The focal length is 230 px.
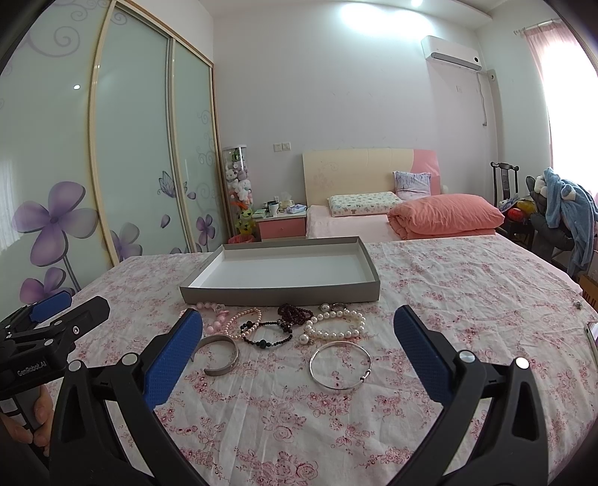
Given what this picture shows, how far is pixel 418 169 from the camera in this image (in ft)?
7.04

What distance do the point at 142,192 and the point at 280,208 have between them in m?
1.35

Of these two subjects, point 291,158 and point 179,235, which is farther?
point 291,158

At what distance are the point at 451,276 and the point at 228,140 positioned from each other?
2.46m

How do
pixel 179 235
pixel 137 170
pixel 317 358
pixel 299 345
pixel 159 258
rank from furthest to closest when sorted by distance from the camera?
pixel 179 235
pixel 137 170
pixel 159 258
pixel 299 345
pixel 317 358

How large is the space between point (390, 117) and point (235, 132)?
1.67 metres

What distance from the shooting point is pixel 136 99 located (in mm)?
977

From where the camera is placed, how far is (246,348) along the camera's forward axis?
0.26m

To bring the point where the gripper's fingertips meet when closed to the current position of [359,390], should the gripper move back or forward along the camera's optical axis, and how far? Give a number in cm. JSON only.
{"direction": "forward", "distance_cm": 5.9}

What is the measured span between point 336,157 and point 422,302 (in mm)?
2126

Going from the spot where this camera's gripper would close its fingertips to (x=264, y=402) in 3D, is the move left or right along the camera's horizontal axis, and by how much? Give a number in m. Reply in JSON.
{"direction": "left", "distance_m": 0.035}

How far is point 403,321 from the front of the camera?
0.09 metres

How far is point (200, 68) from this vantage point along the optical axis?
5.550ft

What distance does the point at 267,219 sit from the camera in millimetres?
2146

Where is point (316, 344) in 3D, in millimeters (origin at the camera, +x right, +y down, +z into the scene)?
(22, 124, 262)

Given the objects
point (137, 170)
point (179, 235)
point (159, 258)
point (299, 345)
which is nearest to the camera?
point (299, 345)

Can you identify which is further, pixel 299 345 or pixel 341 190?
pixel 341 190

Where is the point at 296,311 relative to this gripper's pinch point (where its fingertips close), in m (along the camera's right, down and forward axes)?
(-0.003, 0.059, 0.181)

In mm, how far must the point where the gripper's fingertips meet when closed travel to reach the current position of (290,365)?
144

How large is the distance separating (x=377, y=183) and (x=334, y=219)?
0.75m

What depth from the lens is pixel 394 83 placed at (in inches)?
75.83

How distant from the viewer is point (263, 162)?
2317 mm

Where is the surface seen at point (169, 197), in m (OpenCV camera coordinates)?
(-0.934, -0.325, 1.456)

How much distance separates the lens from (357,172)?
222.2 centimetres

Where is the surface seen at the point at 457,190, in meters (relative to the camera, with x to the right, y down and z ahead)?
(1.911, -0.625, 2.253)

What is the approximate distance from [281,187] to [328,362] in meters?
2.29

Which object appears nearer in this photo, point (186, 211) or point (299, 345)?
point (299, 345)
